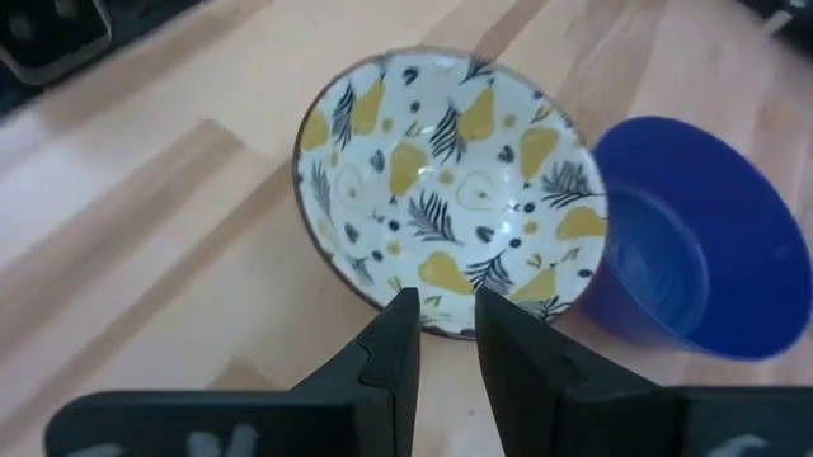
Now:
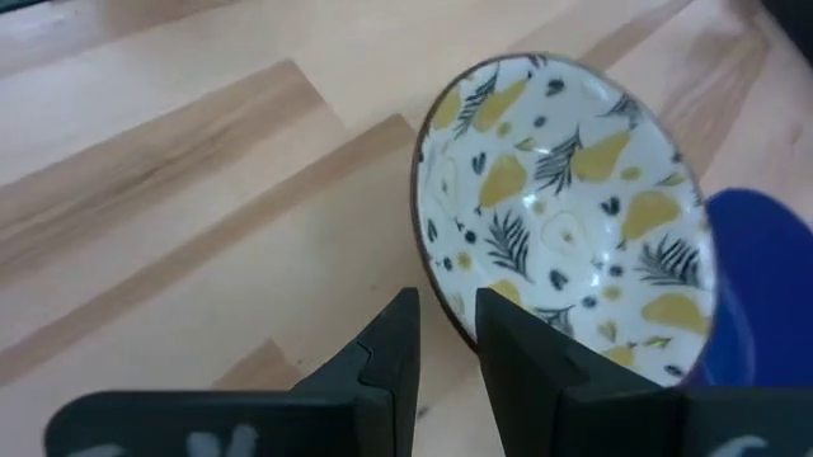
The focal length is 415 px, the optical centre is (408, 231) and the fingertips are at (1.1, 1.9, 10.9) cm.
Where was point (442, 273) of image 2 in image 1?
[370, 266]
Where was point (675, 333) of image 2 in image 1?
[582, 241]
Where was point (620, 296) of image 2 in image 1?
[537, 228]
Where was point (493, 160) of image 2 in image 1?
[390, 153]
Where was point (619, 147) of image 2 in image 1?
[489, 103]
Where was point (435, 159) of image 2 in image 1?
[326, 173]
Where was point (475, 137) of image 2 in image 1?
[363, 141]
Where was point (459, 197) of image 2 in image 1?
[370, 196]
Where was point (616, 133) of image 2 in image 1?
[482, 92]
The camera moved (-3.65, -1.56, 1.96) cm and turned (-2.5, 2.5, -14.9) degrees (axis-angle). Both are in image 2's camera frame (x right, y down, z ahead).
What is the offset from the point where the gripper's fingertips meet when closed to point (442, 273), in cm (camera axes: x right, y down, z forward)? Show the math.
In image 1: (370, 266)
Lens distortion: small
Without the rotation = (370, 266) rotated by (2.5, -2.5, 14.9) degrees = (347, 235)
Shift in x = 347 - 442 = -95 px
Pixels from centre = 347 - 408 = -61 px
Depth = (focal length × move right - pixels from centre × move ahead) / shift = (415 × (-3.65) - (-61) × 1.96) / (-95) = (-1514.75 - (-119.56)) / (-95) = -1395.19 / (-95) = 14.7 cm
Right of the camera = (x - centre x) × depth / focal length = (442 - 408) × 14.7 / 415 = 1.2 cm
Down from the camera = (y - centre y) × depth / focal length = (273 - 231) × 14.7 / 415 = 1.5 cm
Offset = (right, down, depth) - fingertips = (1.2, 1.5, 14.7) - (1.1, 1.9, 10.9) = (0.1, -0.4, 3.8) cm
Between the fingers? no
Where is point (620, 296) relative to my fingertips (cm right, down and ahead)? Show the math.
In image 1: (537, 228)
Lens distortion: small
Without the rotation = (537, 228) rotated by (2.5, -2.5, 14.9) degrees = (516, 241)
Shift in x = 516 - 620 = -104 px
Pixels from centre = 516 - 408 = 108 px
Depth = (focal length × move right - pixels from centre × move ahead) / shift = (415 × (-3.65) - 108 × 1.96) / (-104) = (-1514.75 - 211.68) / (-104) = -1726.43 / (-104) = 16.6 cm
Right of the camera = (x - centre x) × depth / focal length = (620 - 408) × 16.6 / 415 = 8.5 cm
Down from the camera = (y - centre y) × depth / focal length = (296 - 231) × 16.6 / 415 = 2.6 cm
Offset = (right, down, depth) - fingertips = (8.5, 2.6, 16.6) - (1.1, 1.9, 10.9) = (7.4, 0.7, 5.7) cm
Between the fingers? no
